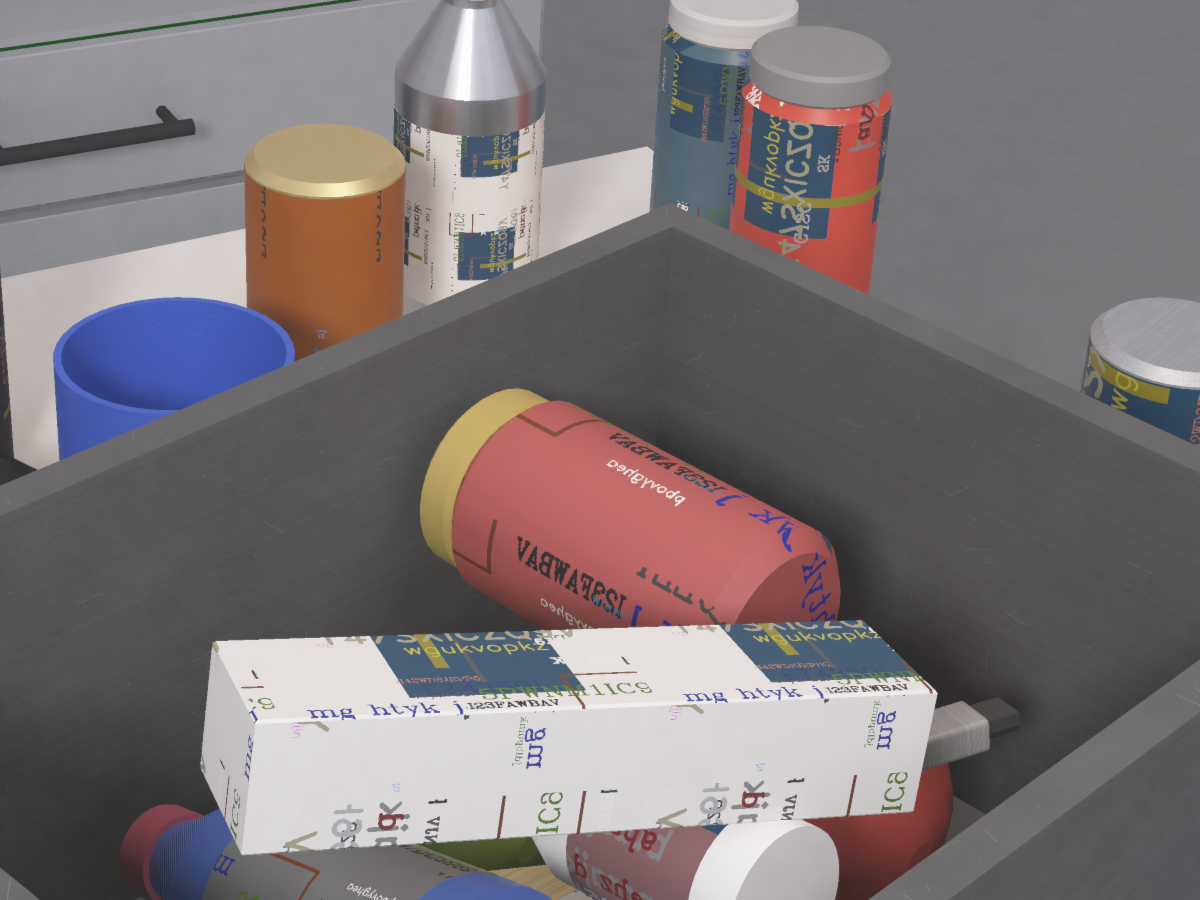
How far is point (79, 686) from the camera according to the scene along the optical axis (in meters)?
0.800

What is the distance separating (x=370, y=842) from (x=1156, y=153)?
2.463 m

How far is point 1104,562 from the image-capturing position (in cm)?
84.3

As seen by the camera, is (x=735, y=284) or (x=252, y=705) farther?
(x=735, y=284)

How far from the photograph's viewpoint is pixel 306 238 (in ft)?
3.482

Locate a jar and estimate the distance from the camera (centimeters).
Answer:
(611, 527), 81.2 centimeters

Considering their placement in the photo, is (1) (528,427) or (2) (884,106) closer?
(1) (528,427)

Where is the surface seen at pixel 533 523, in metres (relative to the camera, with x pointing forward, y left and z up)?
(0.827, 0.021, -0.023)

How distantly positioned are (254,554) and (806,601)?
0.176m

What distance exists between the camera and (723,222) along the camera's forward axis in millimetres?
1239

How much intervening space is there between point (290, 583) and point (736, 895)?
222 millimetres

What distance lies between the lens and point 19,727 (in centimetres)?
78.8

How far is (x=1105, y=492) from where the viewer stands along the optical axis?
0.833 m

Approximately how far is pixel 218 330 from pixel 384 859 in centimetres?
36.1

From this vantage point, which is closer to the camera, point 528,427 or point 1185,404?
point 528,427

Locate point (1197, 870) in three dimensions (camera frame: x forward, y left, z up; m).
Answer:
(0.745, -0.170, -0.119)

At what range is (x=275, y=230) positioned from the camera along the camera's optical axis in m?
1.065

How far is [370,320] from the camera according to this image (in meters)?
1.089
